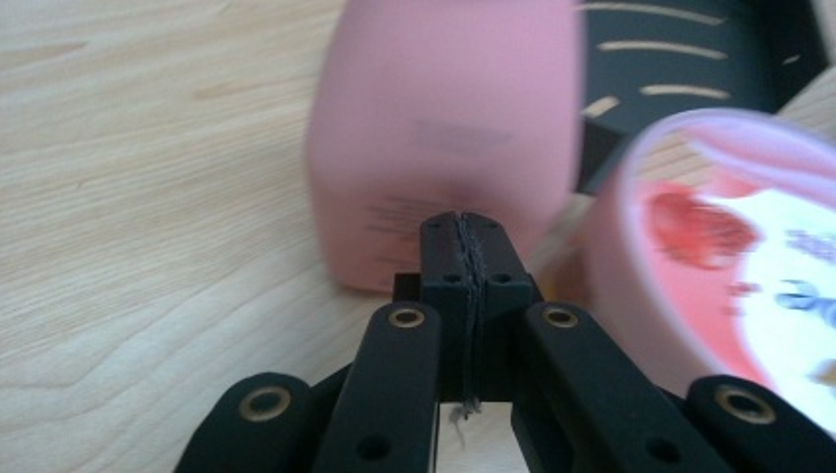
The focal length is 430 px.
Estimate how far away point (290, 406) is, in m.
0.058
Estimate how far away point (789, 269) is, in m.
0.104
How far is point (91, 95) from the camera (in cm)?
19.0
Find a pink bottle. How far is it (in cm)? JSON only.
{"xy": [444, 129], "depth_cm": 8.8}
